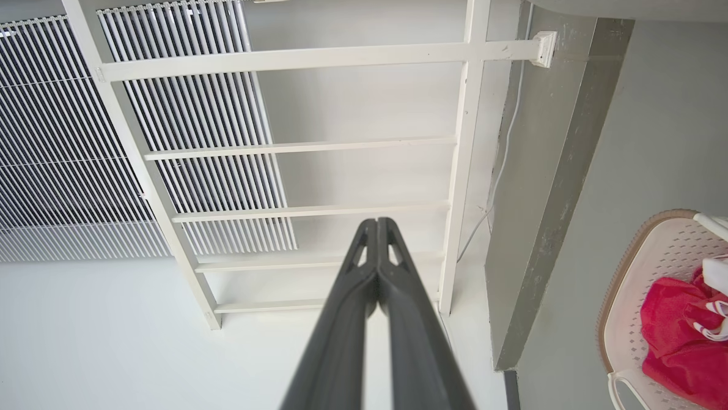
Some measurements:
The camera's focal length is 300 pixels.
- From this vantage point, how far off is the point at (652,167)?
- I'd say 49.9 centimeters.
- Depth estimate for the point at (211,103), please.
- It's 78.0 centimeters away.
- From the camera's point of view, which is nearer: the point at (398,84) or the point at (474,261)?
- The nearer one is the point at (398,84).
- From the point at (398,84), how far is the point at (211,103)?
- I get 54.5 centimeters.
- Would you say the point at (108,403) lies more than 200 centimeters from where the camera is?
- no
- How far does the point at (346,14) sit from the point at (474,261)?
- About 94.2 centimeters, straight-line.
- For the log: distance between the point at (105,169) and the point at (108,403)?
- roughly 84.8 centimeters
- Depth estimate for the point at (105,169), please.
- Estimated at 102.2 centimeters.
